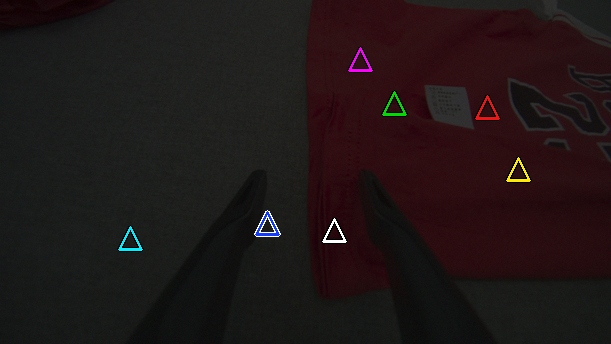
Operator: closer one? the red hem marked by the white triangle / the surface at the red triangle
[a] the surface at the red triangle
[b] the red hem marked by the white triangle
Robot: b
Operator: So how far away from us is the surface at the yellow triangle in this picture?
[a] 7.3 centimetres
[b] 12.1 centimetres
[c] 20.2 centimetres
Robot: b
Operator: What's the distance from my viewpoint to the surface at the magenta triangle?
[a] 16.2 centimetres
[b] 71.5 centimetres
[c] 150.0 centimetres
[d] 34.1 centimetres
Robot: a
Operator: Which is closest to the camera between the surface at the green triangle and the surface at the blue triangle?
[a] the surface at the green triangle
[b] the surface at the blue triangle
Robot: b
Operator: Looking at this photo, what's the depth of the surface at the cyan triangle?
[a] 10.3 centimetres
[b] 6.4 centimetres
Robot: a
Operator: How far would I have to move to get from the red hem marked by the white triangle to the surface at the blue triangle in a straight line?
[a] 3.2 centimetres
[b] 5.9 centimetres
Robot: a
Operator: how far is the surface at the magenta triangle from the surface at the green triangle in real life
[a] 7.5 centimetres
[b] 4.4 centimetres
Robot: b
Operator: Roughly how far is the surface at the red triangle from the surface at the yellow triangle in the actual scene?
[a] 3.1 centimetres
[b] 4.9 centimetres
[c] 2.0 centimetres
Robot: b
